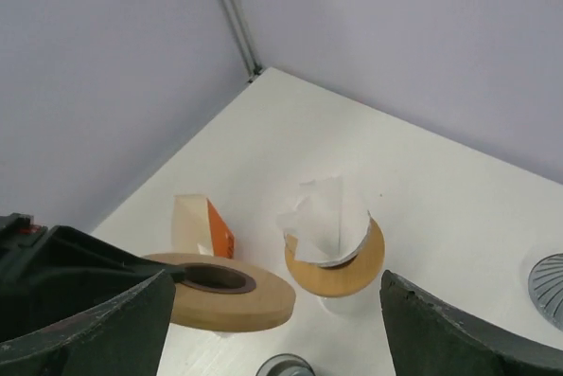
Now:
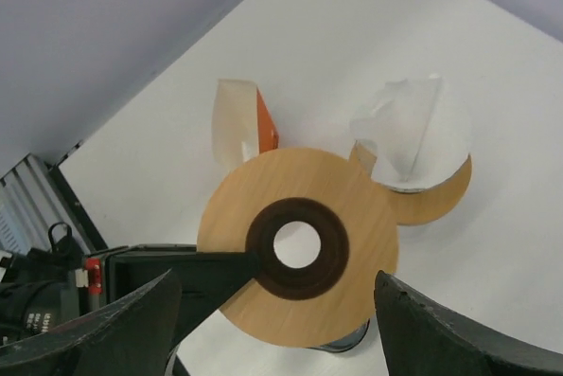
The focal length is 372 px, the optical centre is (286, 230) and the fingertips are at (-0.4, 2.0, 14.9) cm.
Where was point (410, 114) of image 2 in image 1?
[325, 206]
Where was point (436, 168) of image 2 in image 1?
[352, 244]
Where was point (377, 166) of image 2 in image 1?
[299, 247]
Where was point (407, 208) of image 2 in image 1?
[336, 282]
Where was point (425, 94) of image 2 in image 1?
[332, 189]
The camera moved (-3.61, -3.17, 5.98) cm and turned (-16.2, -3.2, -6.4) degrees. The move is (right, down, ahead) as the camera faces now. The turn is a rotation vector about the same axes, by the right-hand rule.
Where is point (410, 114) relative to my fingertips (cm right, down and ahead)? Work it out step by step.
Same point in image 1: (325, 206)
Lens distortion: small
With the camera's turn undone = (325, 206) rotated by (16.2, 3.2, 6.4) degrees = (358, 101)
Parallax in x = 358 - 410 = -52 px
Pixels from centre = 358 - 286 = 72 px
Depth = (focal length * move right - pixels from centre * move ahead) / parallax = (372 * (-3.61) - 72 * 5.98) / (-52) = (-1342.92 - 430.56) / (-52) = -1773.48 / (-52) = 34.1 cm
Right of the camera = (x - centre x) * depth / focal length = (410 - 286) * 34.1 / 372 = 11.4 cm
Down from the camera = (y - centre y) * depth / focal length = (114 - 230) * 34.1 / 372 = -10.6 cm
From the fingertips = (right, down, depth) - fingertips = (11.4, -10.6, 34.1) - (-0.4, 2.0, 14.9) = (11.8, -12.6, 19.2) cm
Between the fingers? no
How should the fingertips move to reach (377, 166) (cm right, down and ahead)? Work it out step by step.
Same point in image 1: (299, 247)
Lens distortion: small
With the camera's turn undone = (299, 247) rotated by (16.2, 3.2, 6.4) degrees = (325, 143)
Parallax in x = 325 - 377 = -52 px
Pixels from centre = 325 - 286 = 39 px
Depth = (focal length * move right - pixels from centre * move ahead) / parallax = (372 * (-3.61) - 39 * 5.98) / (-52) = (-1342.92 - 233.22) / (-52) = -1576.14 / (-52) = 30.3 cm
Right of the camera = (x - centre x) * depth / focal length = (377 - 286) * 30.3 / 372 = 7.4 cm
Down from the camera = (y - centre y) * depth / focal length = (166 - 230) * 30.3 / 372 = -5.2 cm
From the fingertips = (right, down, depth) - fingertips = (7.4, -5.2, 30.3) - (-0.4, 2.0, 14.9) = (7.8, -7.2, 15.4) cm
Between the fingers? no
